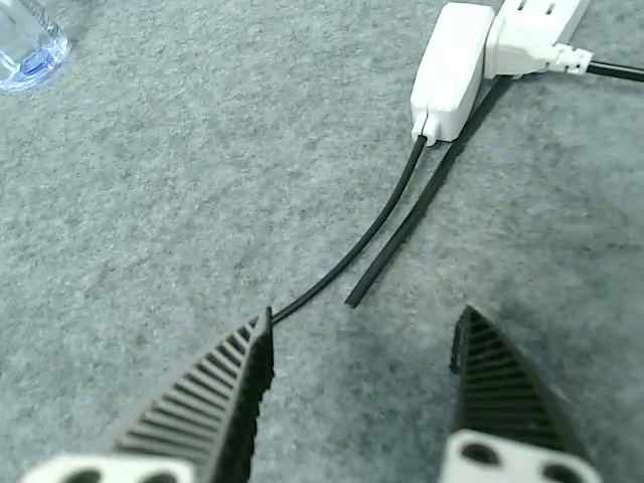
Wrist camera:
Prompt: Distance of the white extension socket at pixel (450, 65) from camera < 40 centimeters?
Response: yep

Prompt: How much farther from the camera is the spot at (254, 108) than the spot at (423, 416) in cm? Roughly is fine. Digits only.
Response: 10

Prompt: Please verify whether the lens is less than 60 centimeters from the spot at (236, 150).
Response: yep

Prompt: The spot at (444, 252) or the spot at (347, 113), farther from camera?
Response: spot at (347, 113)

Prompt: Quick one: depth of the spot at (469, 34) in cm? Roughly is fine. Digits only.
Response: 18

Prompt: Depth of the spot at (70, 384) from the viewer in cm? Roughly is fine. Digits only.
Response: 19

